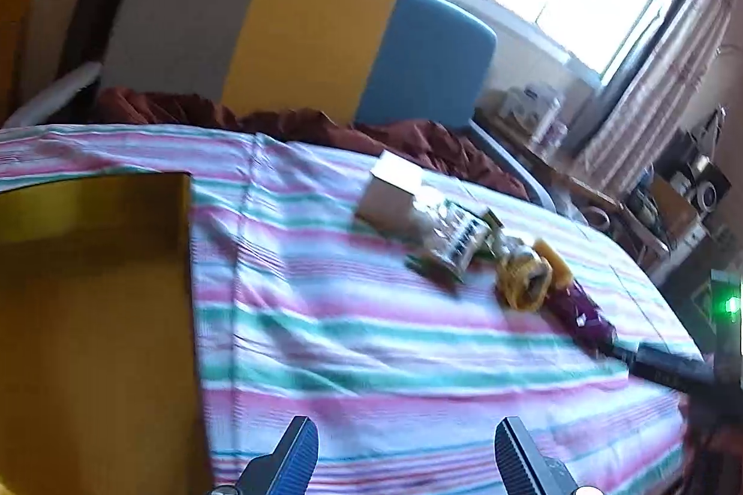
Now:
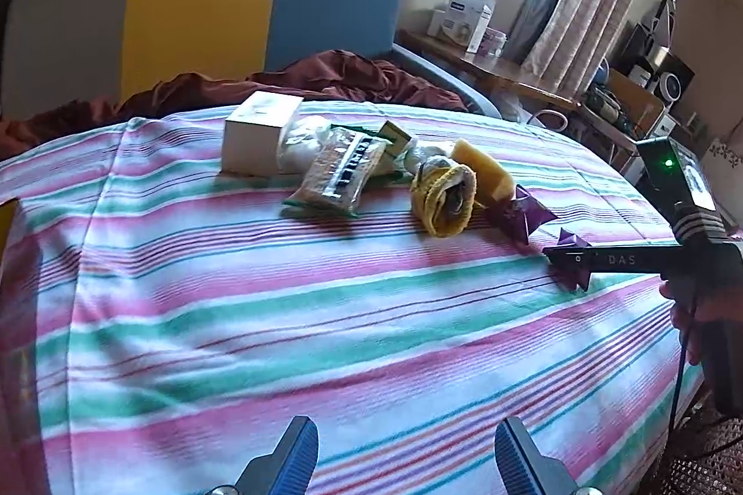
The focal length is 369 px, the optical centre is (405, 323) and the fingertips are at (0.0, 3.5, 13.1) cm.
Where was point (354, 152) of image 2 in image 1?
[464, 229]
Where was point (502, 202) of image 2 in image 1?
[560, 292]
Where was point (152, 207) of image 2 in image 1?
[296, 225]
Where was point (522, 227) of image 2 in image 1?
[573, 315]
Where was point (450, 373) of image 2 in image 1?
[522, 407]
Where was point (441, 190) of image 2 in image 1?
[527, 277]
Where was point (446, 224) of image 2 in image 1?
[524, 302]
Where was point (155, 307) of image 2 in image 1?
[312, 310]
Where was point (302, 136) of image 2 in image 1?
[427, 206]
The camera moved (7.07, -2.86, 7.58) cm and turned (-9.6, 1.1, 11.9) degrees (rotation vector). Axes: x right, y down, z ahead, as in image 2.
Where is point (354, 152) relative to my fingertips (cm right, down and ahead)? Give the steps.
Same point in image 1: (464, 229)
Lens distortion: too large to triangulate
Depth by eye: about 28.1 cm
Right of the camera: about -4.2 cm
Down from the camera: about -14.2 cm
Offset = (right, down, depth) - fingertips = (-4.2, -14.2, 28.1) - (0.0, 3.5, 13.1) = (-4.2, -17.7, 15.0) cm
If I closed now, would that point be between the fingertips? no
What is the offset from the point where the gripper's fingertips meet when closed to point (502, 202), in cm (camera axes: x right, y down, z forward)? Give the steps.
Same point in image 1: (560, 292)
Lens distortion: too large to triangulate
Depth by eye: about 33.0 cm
Right of the camera: about 9.3 cm
Down from the camera: about -11.6 cm
Offset = (right, down, depth) - fingertips = (9.3, -11.6, 33.0) - (0.0, 3.5, 13.1) = (9.3, -15.1, 19.9) cm
If I closed now, would that point be between the fingertips? no
